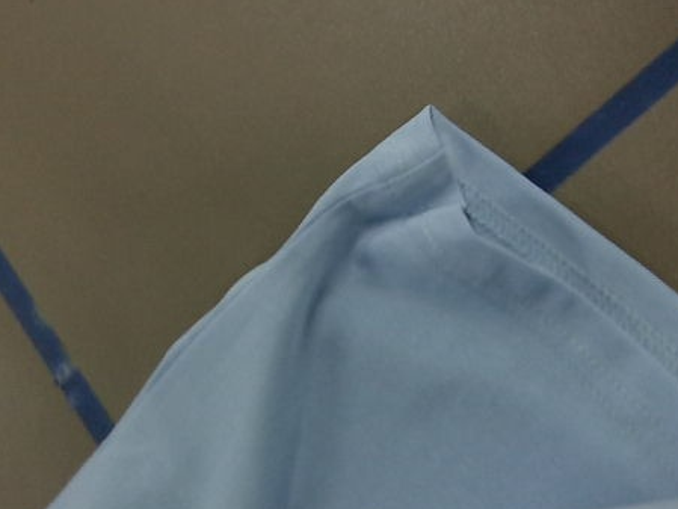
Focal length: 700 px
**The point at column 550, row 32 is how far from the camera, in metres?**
0.212

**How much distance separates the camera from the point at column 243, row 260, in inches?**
9.2

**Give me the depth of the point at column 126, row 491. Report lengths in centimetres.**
23.5

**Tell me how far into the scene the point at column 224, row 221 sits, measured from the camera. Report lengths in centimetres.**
23.9

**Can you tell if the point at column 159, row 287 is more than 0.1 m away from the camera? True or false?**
True.

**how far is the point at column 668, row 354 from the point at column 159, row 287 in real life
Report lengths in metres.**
0.163

